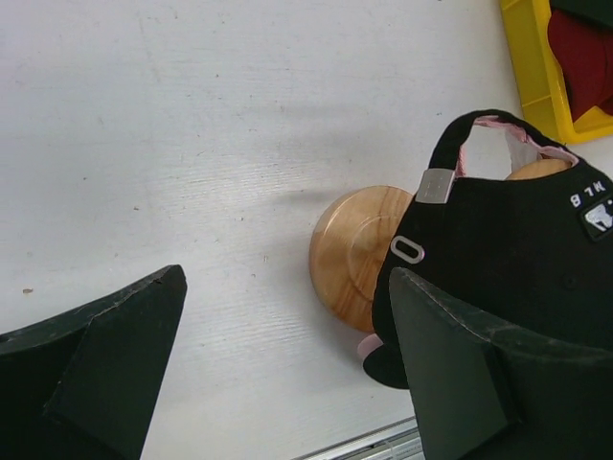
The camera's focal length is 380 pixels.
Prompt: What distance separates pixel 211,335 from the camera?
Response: Roughly 13.8 inches.

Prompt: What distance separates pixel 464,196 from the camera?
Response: Roughly 7.8 inches.

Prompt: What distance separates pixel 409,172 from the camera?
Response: Roughly 16.8 inches.

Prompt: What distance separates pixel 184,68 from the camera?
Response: Roughly 13.6 inches.

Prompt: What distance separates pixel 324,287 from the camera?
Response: Roughly 14.6 inches.

